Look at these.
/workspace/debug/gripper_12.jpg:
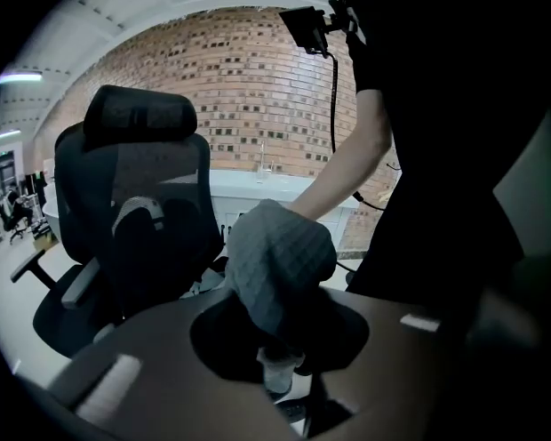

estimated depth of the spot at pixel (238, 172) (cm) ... 95.7
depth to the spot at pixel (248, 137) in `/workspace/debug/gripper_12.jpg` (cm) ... 89.5
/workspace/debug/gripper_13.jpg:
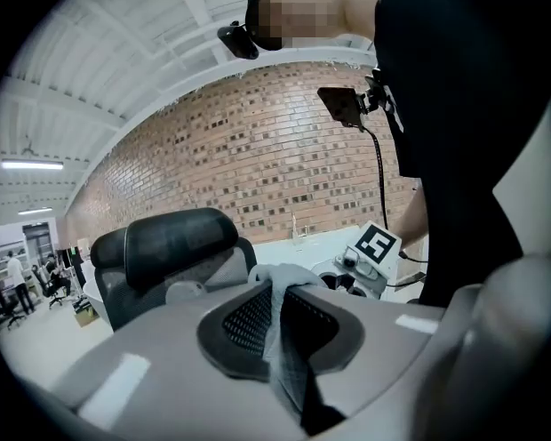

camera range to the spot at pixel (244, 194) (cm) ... 103.3
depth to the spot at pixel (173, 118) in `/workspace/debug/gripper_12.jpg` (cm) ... 31.2
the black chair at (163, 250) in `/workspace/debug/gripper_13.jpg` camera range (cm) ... 29.9
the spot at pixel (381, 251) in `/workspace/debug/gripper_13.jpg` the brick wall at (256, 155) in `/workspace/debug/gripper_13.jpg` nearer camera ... spot at pixel (381, 251) in `/workspace/debug/gripper_13.jpg`
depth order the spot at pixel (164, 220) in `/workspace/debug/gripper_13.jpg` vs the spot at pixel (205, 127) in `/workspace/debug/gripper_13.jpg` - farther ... spot at pixel (205, 127) in `/workspace/debug/gripper_13.jpg`
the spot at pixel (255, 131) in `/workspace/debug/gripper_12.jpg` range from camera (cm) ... 87.9
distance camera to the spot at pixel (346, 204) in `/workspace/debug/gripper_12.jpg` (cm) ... 63.8
